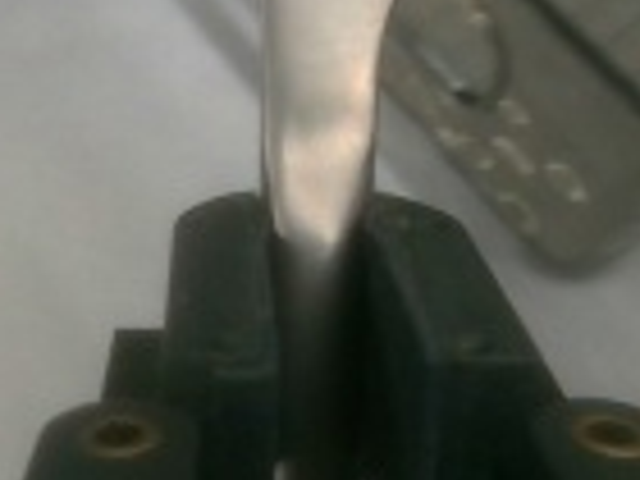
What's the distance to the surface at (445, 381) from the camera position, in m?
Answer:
It's 0.075 meters away.
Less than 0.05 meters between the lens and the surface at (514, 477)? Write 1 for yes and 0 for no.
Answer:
0
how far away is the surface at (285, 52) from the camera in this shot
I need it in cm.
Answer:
Estimated at 9.7 centimeters.
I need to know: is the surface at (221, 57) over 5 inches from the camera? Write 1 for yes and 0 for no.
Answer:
1
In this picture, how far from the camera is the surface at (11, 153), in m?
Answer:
That's 0.231 meters.
